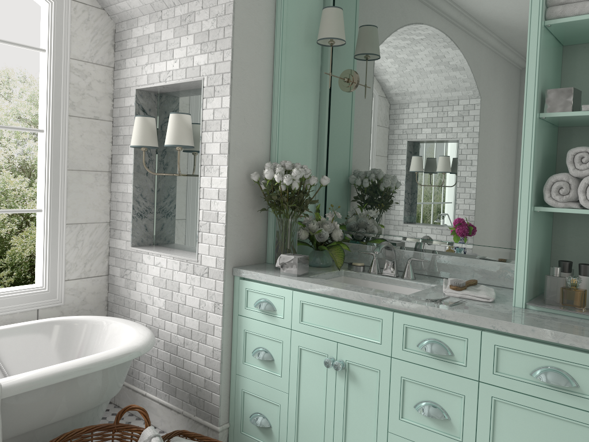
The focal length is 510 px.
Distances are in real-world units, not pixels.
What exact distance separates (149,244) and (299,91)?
1.52m

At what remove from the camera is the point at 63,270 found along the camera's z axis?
136 inches

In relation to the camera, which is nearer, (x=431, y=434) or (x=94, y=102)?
(x=431, y=434)

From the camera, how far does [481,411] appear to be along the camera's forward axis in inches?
82.6

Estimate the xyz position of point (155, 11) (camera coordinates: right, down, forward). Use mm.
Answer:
(-914, -1239, 3355)

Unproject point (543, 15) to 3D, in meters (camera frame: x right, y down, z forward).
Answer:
(1.09, -0.81, 2.23)

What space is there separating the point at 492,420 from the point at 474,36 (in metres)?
1.97

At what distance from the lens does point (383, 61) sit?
126 inches

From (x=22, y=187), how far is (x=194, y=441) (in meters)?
6.88

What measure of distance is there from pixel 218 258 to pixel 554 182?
1803 millimetres

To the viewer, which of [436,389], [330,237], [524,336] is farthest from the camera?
[330,237]

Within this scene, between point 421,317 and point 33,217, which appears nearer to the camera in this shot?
point 421,317

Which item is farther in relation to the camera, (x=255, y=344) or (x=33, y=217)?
(x=33, y=217)

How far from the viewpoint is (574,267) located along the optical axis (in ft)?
8.29

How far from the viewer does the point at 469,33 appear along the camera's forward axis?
2.85 meters

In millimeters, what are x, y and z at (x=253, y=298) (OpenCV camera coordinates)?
(-235, 565, 2916)

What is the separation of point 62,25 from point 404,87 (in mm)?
2260

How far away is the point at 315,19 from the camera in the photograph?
3.40 m

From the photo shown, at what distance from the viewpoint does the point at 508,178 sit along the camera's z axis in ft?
8.92

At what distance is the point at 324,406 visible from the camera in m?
2.60

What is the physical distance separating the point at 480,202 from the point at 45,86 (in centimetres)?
280

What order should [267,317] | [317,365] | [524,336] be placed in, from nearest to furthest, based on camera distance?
[524,336]
[317,365]
[267,317]

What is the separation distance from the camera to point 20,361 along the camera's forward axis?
9.69 ft
